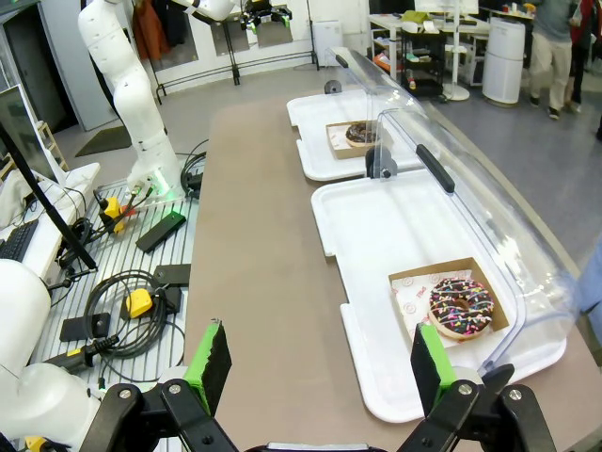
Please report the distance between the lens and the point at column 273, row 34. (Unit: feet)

Around 12.1 ft.

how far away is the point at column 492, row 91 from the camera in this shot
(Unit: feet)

The camera is 9.4 ft from the point at column 492, row 91.

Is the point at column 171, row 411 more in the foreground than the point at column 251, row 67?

Yes.

